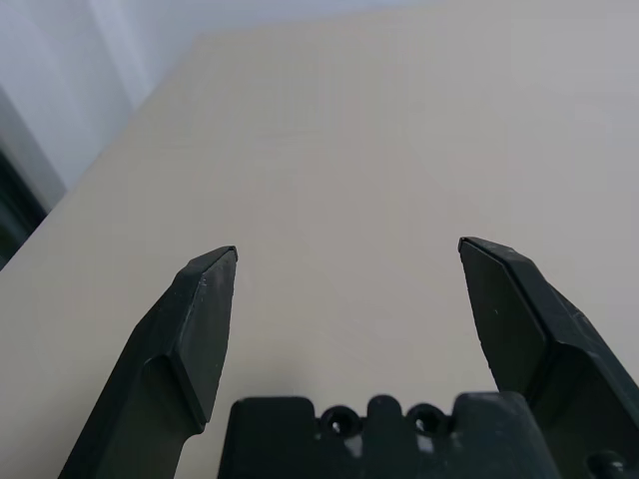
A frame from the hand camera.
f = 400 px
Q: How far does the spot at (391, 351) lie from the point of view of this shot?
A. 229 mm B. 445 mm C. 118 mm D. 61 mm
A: A.
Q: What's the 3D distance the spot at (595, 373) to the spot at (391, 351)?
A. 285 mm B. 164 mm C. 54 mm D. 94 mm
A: B.
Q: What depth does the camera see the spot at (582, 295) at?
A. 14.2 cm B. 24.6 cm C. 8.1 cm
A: B.
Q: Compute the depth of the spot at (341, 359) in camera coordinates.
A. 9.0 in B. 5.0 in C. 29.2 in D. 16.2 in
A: A.
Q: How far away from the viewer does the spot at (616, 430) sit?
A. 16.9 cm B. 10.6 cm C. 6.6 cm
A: C.
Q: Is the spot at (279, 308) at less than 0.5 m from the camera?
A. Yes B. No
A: A.
